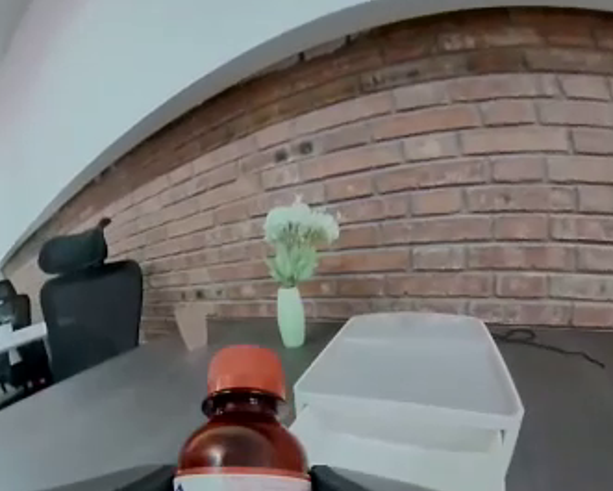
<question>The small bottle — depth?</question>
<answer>5.7 centimeters.</answer>
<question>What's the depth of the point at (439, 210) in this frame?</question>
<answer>63.1 centimeters.</answer>
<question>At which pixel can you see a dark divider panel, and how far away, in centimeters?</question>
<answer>The camera can't see the dark divider panel from here.</answer>
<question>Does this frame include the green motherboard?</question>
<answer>No.</answer>
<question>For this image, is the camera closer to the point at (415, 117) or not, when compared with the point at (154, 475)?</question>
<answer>No.</answer>
